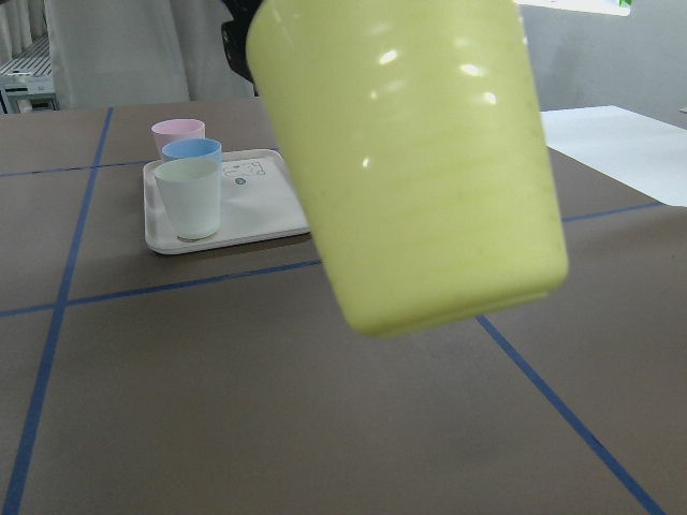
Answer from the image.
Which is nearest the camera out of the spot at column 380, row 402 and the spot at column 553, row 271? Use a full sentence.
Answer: Looking at the spot at column 380, row 402 and the spot at column 553, row 271, what sits nearer the lens is the spot at column 553, row 271.
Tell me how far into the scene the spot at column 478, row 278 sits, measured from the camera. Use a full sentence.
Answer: The estimated depth of the spot at column 478, row 278 from the camera is 13.9 centimetres.
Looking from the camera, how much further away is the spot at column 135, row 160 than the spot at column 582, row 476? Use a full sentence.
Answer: The front-to-back separation from the spot at column 582, row 476 back to the spot at column 135, row 160 is 51.7 centimetres.
